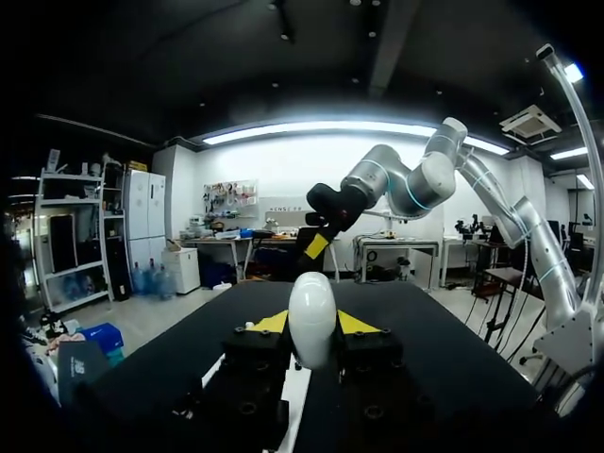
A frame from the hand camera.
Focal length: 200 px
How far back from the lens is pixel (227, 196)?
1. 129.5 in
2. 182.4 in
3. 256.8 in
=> 1.
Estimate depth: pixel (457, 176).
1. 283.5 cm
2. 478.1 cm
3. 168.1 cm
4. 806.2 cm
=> 1.
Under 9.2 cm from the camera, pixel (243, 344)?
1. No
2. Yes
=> 2.
